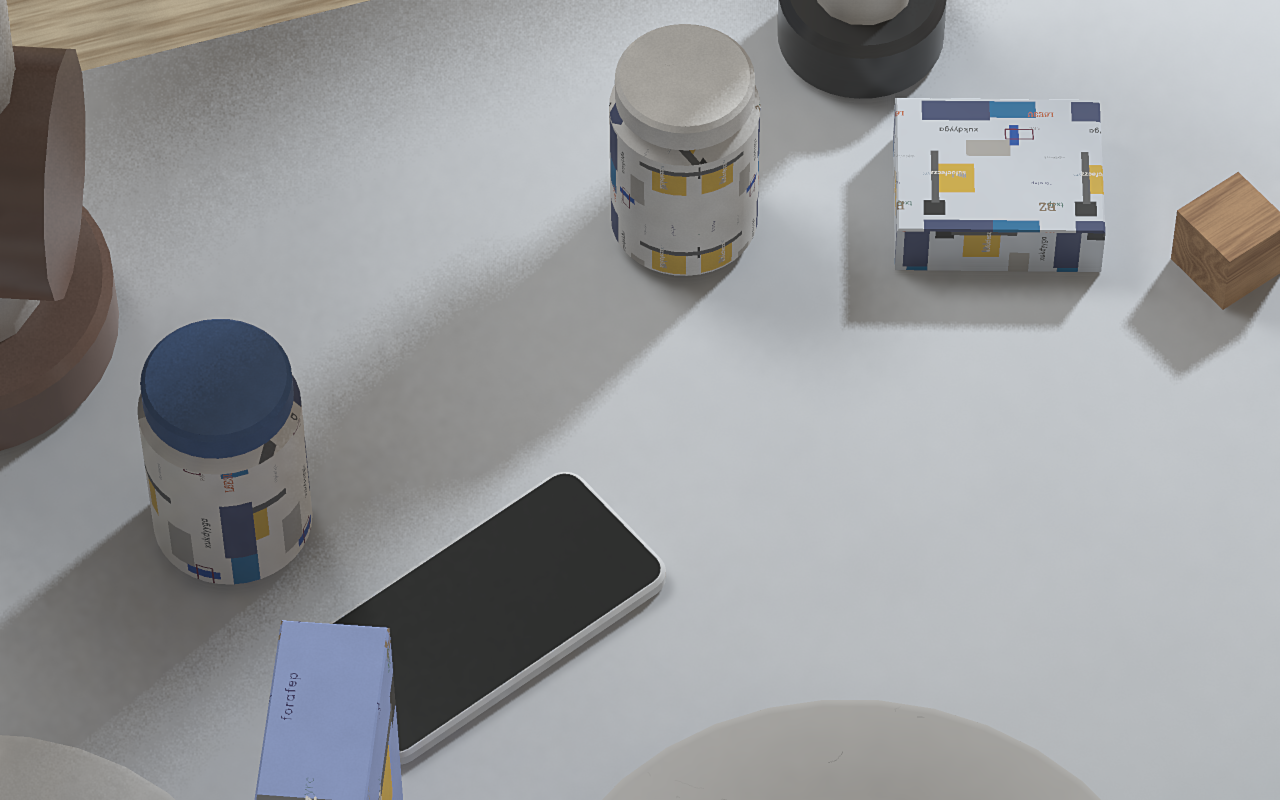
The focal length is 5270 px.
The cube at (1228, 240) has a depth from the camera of 7.1 ft.
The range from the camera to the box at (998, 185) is 7.2 ft.
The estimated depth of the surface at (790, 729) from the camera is 6.7 ft.
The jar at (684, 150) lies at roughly 7.0 ft from the camera.
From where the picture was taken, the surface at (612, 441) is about 7.0 ft away.
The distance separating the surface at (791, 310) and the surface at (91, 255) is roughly 1.0 ft.
